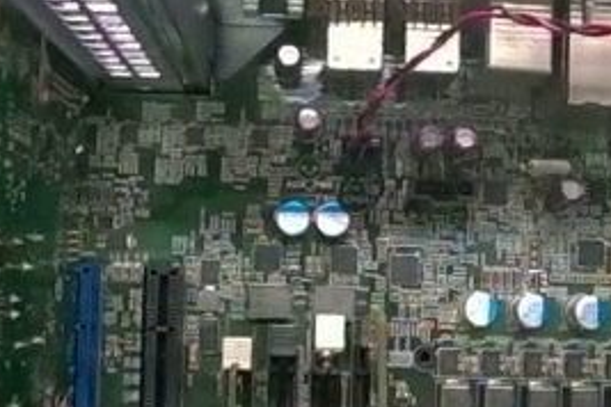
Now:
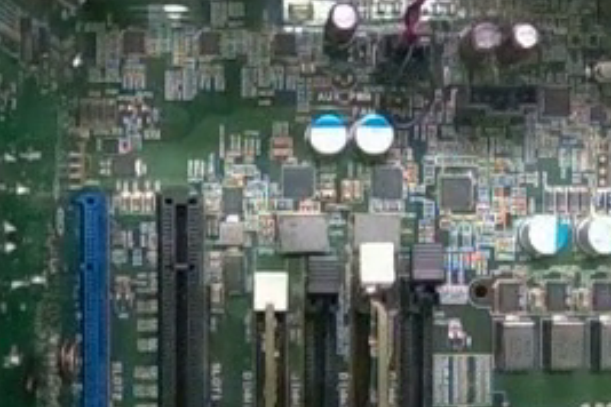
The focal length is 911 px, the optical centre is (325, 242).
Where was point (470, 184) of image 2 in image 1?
[417, 262]
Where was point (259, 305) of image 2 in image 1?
[227, 364]
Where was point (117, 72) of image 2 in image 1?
[114, 158]
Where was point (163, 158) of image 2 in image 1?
[151, 234]
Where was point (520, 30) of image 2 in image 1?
[460, 133]
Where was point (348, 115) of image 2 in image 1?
[312, 201]
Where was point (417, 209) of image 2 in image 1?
[370, 283]
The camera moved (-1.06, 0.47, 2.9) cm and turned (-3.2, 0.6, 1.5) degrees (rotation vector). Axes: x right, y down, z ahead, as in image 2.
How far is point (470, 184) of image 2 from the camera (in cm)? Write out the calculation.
Same point in image 1: (417, 262)
Lens distortion: small
Corrected for the turn = (417, 262) rotated by (3.2, -0.6, -1.5) degrees = (407, 209)
Disparity in x = 407 - 470 = -63 px
Pixels from centre = 407 - 325 = 82 px
Depth = (focal length × move right - pixels from centre × move ahead) / disparity = (911 × (-1.06) - 82 × 2.9) / (-63) = (-965.66 - 237.8) / (-63) = -1203.46 / (-63) = 19.1 cm
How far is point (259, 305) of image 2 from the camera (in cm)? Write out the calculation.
Same point in image 1: (227, 364)
Lens distortion: small
Corrected for the turn = (227, 364) rotated by (3.2, -0.6, -1.5) degrees = (221, 315)
Disparity in x = 221 - 259 = -38 px
Pixels from centre = 221 - 325 = -104 px
Depth = (focal length × move right - pixels from centre × move ahead) / disparity = (911 × (-1.06) - (-104) × 2.9) / (-38) = (-965.66 - (-301.6)) / (-38) = -664.06 / (-38) = 17.5 cm
